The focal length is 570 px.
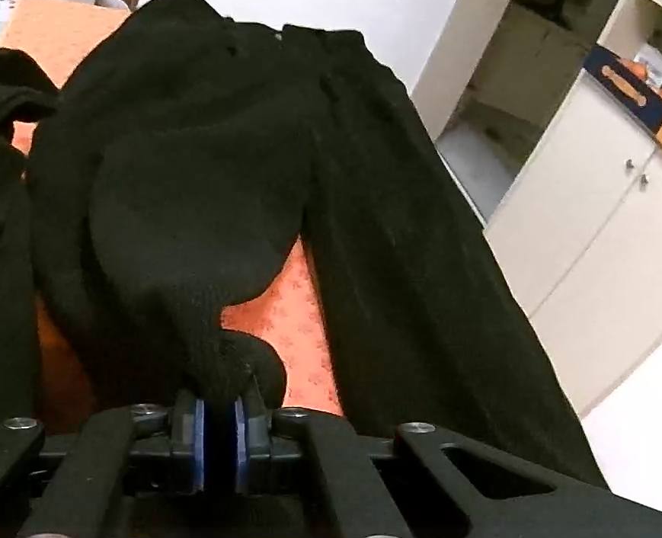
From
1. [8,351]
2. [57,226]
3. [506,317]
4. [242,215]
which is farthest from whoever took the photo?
[506,317]

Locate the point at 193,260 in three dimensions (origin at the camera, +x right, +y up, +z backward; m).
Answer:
(-0.089, 0.006, -0.365)

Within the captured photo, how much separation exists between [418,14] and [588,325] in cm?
141.2

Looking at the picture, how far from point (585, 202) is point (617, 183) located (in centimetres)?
13.5

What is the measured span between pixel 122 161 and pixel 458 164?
239.3 cm

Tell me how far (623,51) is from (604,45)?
0.268 feet

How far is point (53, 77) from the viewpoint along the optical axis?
0.525 metres

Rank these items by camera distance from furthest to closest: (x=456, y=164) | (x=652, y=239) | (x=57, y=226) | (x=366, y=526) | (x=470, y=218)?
(x=456, y=164)
(x=652, y=239)
(x=470, y=218)
(x=57, y=226)
(x=366, y=526)

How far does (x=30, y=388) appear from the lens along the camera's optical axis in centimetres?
23.2

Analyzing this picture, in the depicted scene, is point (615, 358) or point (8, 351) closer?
point (8, 351)

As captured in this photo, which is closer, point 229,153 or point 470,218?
point 229,153

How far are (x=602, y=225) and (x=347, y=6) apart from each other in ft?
4.208

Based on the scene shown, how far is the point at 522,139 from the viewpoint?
3.203 meters

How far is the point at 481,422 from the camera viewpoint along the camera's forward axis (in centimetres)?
40.4

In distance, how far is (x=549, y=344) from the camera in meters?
1.695

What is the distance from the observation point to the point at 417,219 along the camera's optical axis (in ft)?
1.848

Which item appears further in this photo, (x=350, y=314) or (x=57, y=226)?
(x=350, y=314)

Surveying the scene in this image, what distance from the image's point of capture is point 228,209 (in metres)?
0.425

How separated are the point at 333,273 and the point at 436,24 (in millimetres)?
2114

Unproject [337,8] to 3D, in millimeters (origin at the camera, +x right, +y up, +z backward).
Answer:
(56, 1017, -2095)

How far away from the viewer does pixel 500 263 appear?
193.6 cm

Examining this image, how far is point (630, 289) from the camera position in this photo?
4.685 feet

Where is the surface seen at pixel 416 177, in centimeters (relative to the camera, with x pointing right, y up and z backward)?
(9.6, 10.0, -62.4)
